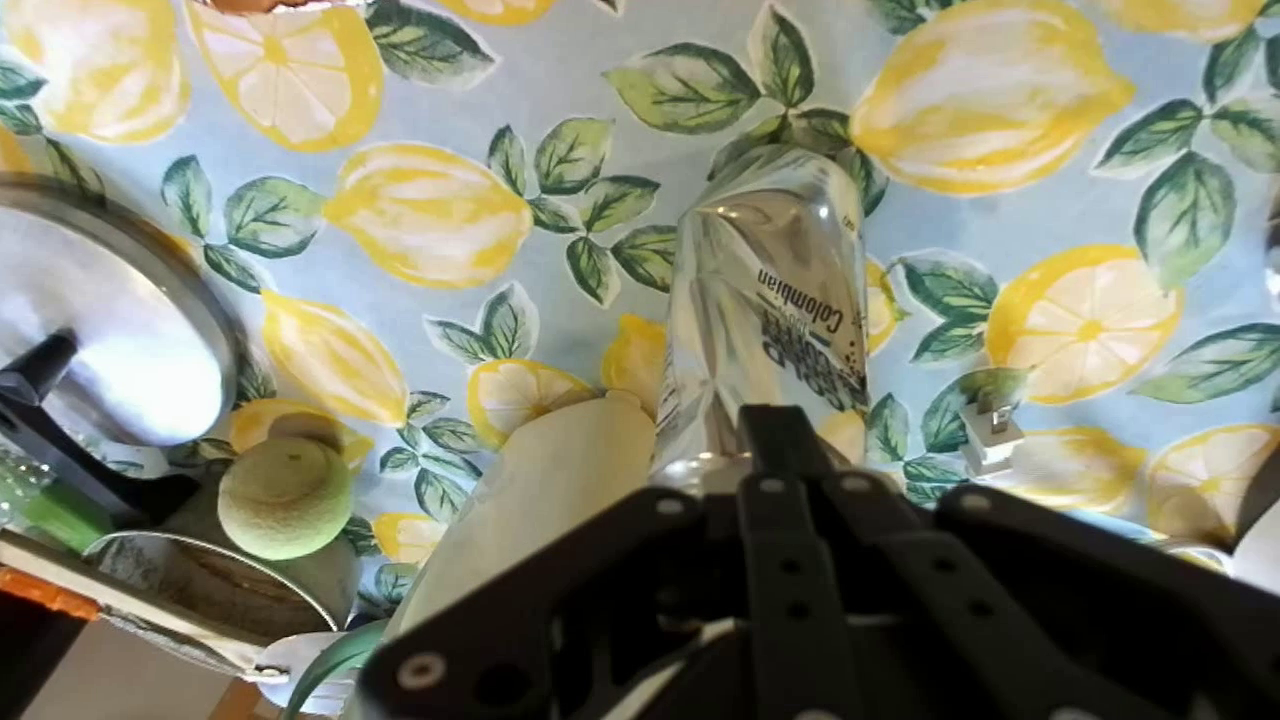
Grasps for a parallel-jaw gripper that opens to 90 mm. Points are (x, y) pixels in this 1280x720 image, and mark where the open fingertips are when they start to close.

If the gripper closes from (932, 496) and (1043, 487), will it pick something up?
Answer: No

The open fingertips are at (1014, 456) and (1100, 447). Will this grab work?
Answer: No

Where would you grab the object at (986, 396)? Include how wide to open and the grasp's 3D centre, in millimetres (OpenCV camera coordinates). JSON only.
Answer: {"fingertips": [[948, 435], [1032, 423]], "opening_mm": 36, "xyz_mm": [159, 29, 339]}

